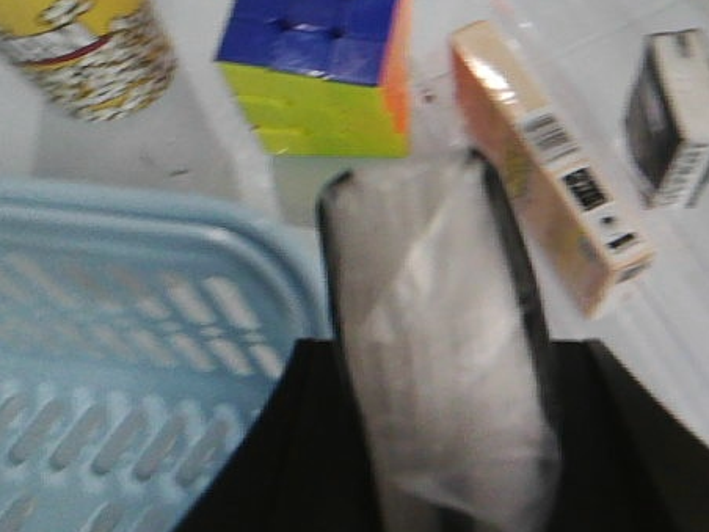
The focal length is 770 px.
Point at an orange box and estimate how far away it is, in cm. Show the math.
Position in the image: (551, 162)
Edge pixels: (452, 38), (618, 281)
Apparent size = √((618 − 452)² + (281 − 38)²) = 294 px
Real size ≈ 15.4 cm
Depth = focal length × real size ÷ apparent size = 770 × 15.4 ÷ 294 = 40.3 cm
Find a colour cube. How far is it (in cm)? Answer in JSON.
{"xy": [320, 44], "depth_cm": 40.5}
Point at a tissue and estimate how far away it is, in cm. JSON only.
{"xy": [439, 303], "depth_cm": 10.1}
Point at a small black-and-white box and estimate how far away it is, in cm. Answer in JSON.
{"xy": [676, 116], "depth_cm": 32.1}
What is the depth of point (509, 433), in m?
0.093
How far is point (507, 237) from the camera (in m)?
0.108
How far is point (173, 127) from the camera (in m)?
0.483
